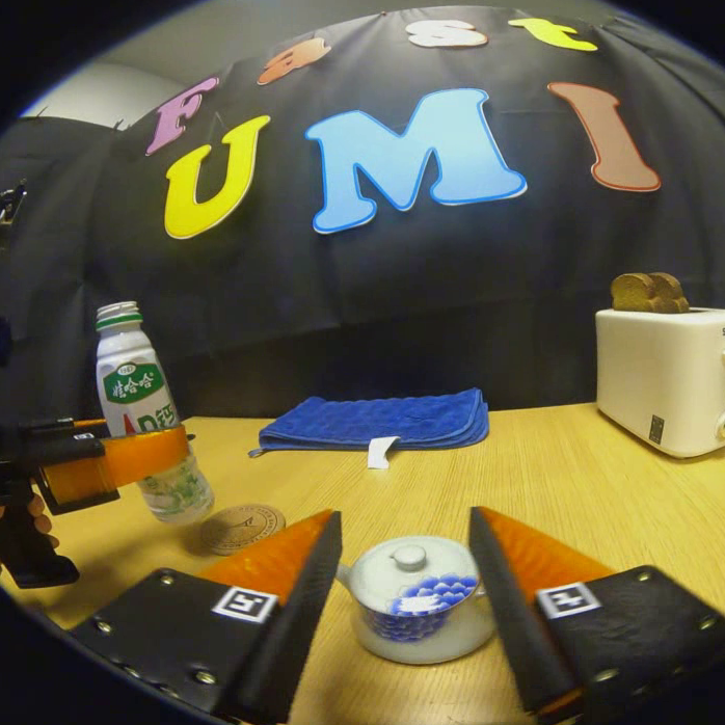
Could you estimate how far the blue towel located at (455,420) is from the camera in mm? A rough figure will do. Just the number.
423
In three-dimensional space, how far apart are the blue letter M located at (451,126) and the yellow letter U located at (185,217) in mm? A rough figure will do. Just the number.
579
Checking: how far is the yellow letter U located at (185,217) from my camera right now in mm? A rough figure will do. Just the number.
540
